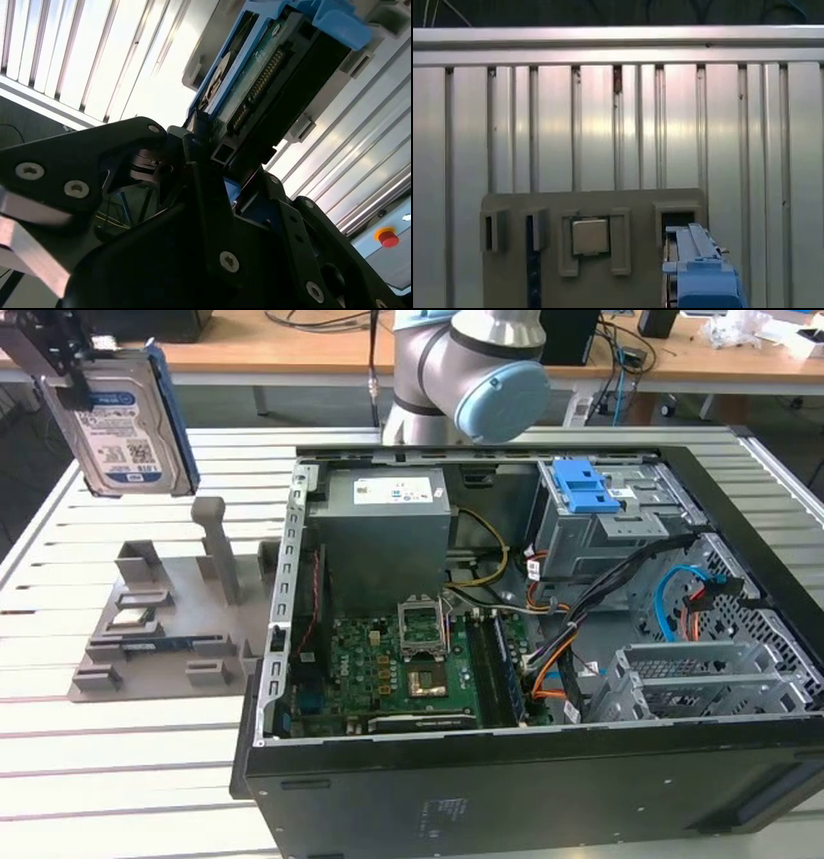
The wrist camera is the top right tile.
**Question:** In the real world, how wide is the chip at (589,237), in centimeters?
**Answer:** 3.2 centimeters

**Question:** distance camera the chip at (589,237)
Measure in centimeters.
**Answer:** 37.2 centimeters

